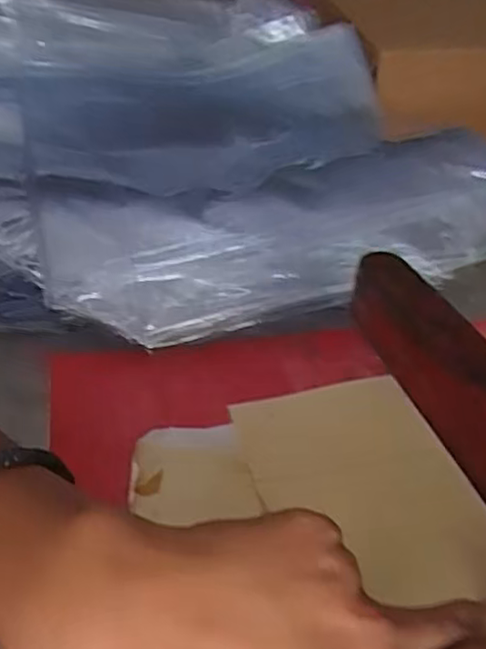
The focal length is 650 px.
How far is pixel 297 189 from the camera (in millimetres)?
393

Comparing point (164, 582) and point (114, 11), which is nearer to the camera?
point (164, 582)

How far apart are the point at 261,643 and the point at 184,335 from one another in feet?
0.701

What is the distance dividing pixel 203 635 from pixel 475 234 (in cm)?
28.0

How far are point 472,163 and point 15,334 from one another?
28.9 cm

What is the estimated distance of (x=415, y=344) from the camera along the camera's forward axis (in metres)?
0.261

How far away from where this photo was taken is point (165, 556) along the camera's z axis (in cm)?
18.4

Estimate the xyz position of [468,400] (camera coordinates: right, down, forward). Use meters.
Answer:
(0.079, 0.027, 0.225)

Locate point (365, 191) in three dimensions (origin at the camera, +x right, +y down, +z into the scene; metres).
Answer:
(0.073, -0.079, 0.391)

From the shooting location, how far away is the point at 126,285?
0.346 m

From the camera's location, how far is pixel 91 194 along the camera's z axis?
0.386 metres

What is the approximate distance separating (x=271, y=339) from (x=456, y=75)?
1.037ft

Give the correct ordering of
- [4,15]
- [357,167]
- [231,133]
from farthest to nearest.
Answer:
[4,15]
[231,133]
[357,167]

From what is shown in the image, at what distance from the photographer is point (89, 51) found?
1.845 ft

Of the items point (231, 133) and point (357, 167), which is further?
point (231, 133)

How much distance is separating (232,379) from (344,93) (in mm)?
304

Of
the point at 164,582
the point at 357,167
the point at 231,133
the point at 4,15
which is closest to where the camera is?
the point at 164,582

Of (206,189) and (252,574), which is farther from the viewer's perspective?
(206,189)

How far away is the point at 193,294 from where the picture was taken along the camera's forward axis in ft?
1.149

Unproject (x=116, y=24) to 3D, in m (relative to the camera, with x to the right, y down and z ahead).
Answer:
(-0.110, -0.261, 0.586)

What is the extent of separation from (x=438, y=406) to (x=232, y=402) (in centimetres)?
12.7

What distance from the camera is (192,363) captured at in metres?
0.371

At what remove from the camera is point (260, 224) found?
377 mm
